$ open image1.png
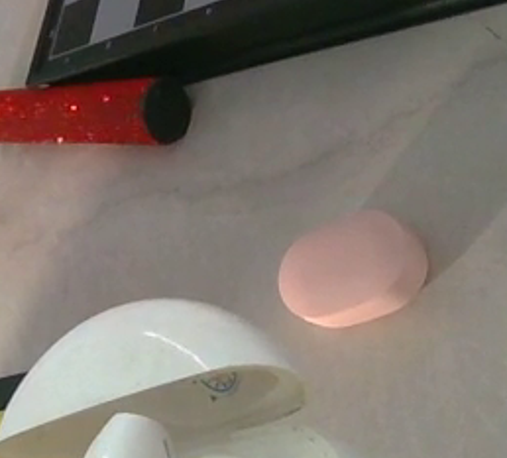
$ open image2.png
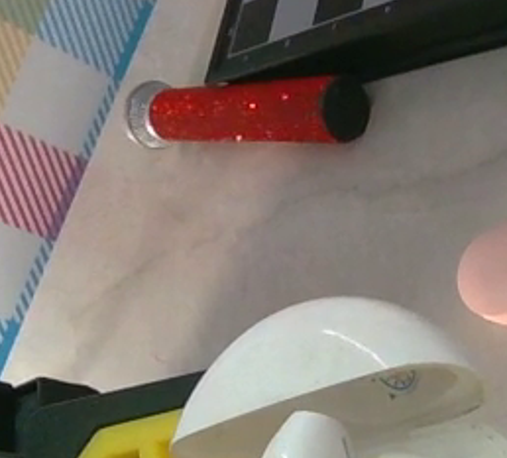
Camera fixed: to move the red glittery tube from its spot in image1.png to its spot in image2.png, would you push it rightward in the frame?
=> Yes.
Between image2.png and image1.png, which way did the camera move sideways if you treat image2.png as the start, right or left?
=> Right.
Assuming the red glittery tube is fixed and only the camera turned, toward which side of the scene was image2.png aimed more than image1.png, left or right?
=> Left.
